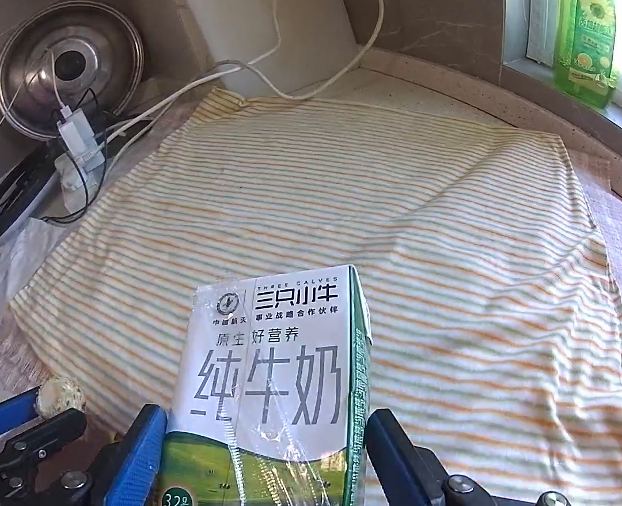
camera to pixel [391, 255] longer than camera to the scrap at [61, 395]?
Yep

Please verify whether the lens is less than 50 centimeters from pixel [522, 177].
Yep

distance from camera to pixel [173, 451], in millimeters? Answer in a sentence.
Pixel [173, 451] has a depth from the camera of 89 millimeters.

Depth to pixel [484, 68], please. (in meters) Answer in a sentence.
Along the camera's viewing axis, pixel [484, 68] is 0.439 meters out.

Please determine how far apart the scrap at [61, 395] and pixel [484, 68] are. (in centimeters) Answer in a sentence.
As the crow flies, the scrap at [61, 395] to pixel [484, 68] is 61.5 centimeters.

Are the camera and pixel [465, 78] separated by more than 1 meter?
Nope

